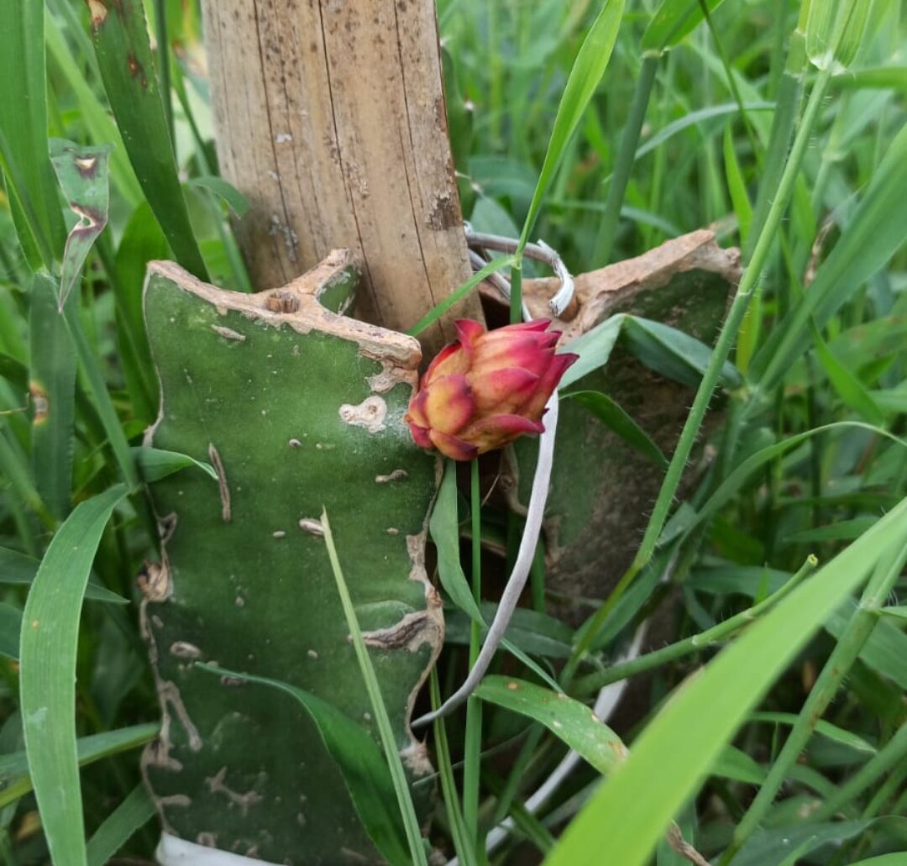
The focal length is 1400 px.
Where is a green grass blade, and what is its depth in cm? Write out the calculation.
Position in the image: (51, 396)
Edge pixels: (45, 276), (56, 517)
Span in pixels = √((56 − 45)² + (517 − 276)²) = 241 px
True span ≈ 6.9 cm
Distance = focal length × true span / span in pixels = 1400 × 6.9 / 241 = 40.1 cm
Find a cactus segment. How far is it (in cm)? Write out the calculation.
Position in the image: (273, 558)
Edge pixels: (278, 863), (286, 286)
Span in pixels = √((286 − 278)² + (863 − 286)²) = 577 px
True span ≈ 15.9 cm
Distance = focal length × true span / span in pixels = 1400 × 15.9 / 577 = 38.6 cm
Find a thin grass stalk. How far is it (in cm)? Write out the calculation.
Position in the image: (713, 370)
Edge pixels: (573, 664), (826, 70)
Span in pixels = √((826 − 573)² + (664 − 70)²) = 646 px
True span ≈ 16.5 cm
Distance = focal length × true span / span in pixels = 1400 × 16.5 / 646 = 35.8 cm
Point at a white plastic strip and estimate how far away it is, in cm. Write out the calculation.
Position in the image: (518, 568)
Edge pixels: (433, 720), (556, 391)
Span in pixels = √((556 − 433)² + (720 − 391)²) = 351 px
True span ≈ 9.3 cm
Distance = focal length × true span / span in pixels = 1400 × 9.3 / 351 = 37.1 cm
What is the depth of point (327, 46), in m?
0.370
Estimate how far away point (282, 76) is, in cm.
37.9
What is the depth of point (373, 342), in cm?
36.4
